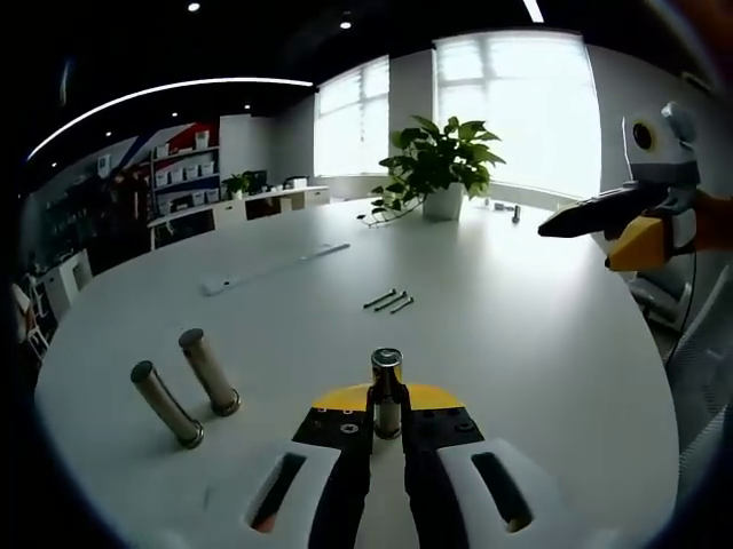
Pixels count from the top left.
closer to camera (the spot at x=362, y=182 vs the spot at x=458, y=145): The spot at x=458, y=145.
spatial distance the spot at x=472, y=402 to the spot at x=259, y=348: 7.5 in.
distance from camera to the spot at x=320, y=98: 142.1 in.
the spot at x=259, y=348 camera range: 8.0 in.
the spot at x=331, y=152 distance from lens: 150.0 in.
